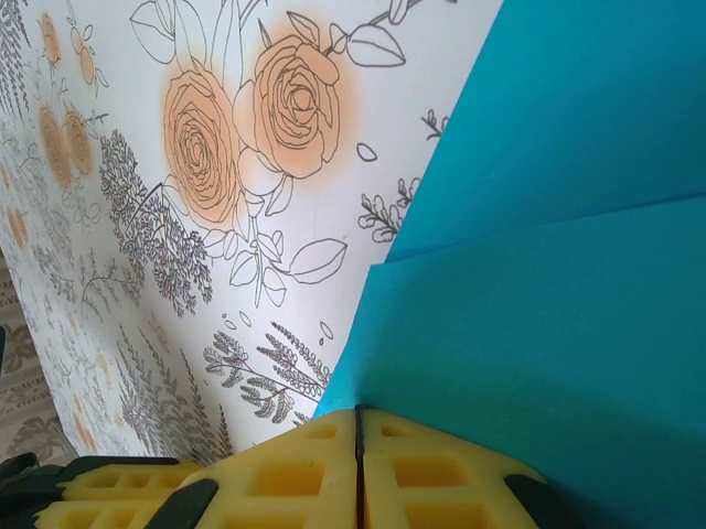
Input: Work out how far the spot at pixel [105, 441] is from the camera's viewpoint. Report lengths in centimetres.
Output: 34.1 centimetres.
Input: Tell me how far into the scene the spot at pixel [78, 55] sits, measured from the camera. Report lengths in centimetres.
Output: 15.4 centimetres.
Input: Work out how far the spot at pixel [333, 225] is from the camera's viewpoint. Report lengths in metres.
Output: 0.084 metres.
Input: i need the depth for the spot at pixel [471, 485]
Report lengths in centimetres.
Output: 6.1 centimetres.
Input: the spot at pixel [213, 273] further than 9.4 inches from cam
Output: No.
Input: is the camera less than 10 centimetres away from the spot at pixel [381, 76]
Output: Yes.
